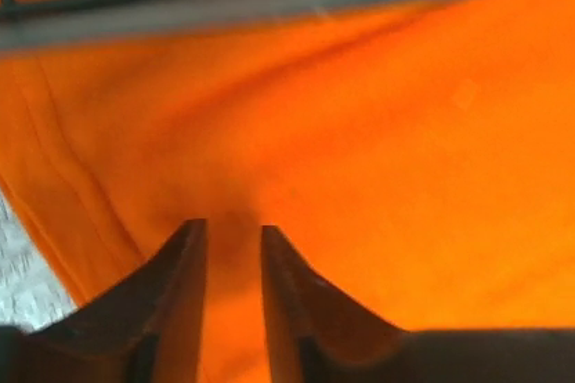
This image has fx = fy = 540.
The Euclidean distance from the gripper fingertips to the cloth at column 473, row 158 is 0.07 metres.
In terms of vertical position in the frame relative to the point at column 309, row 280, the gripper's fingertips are further up.
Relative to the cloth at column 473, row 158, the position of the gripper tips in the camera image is lower.
